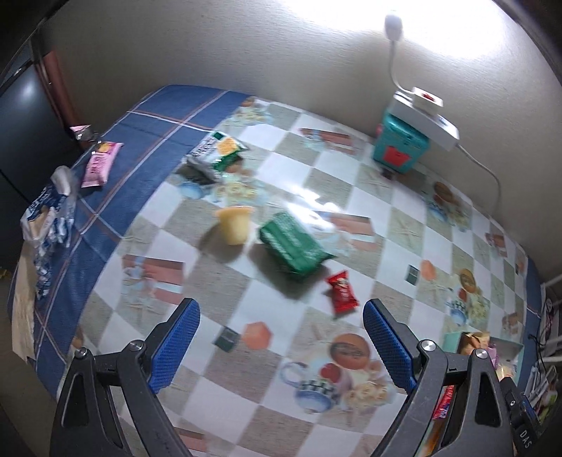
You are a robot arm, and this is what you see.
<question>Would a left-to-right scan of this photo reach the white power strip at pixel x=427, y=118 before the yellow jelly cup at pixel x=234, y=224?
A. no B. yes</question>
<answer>A</answer>
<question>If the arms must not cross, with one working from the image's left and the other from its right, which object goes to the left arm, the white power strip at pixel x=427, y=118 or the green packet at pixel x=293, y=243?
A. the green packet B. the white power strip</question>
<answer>A</answer>
